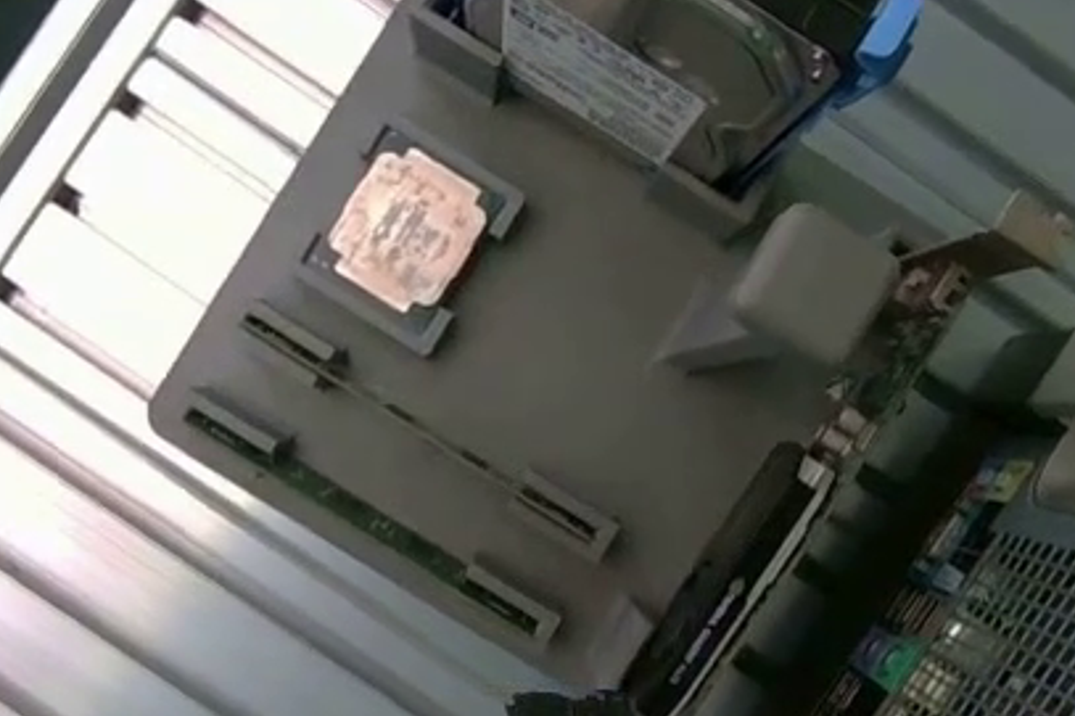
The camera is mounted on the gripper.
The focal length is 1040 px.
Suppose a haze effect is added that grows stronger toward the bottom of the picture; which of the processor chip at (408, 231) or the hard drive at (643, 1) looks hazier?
the processor chip
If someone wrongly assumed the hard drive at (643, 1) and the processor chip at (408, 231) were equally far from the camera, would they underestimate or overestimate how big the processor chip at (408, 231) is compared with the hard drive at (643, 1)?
underestimate
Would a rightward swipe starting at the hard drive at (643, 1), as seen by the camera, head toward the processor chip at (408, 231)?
no
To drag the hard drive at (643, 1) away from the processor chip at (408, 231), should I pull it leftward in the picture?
no
